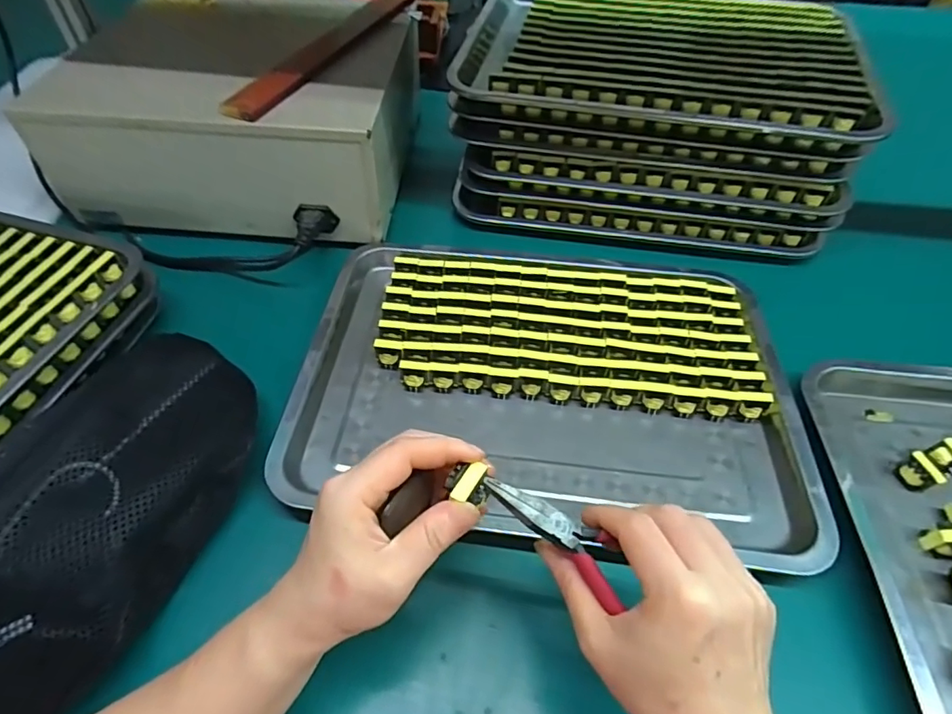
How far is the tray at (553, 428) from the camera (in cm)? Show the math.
Opposite edges: (268, 450), (838, 530)
True size ≈ 47.9 cm
Apparent size = √((838 - 268)² + (530 - 450)²) = 576 px
Focal length ≈ 520 px
Distance = focal length × true size / apparent size = 520 × 47.9 / 576 = 43.2 cm
